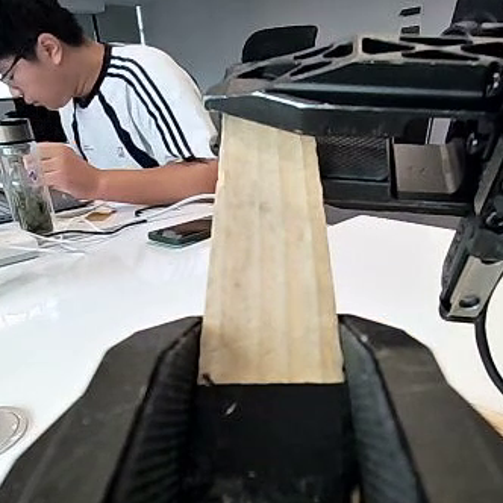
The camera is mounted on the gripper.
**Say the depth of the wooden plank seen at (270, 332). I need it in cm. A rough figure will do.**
around 9 cm

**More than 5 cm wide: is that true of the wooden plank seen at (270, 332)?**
no

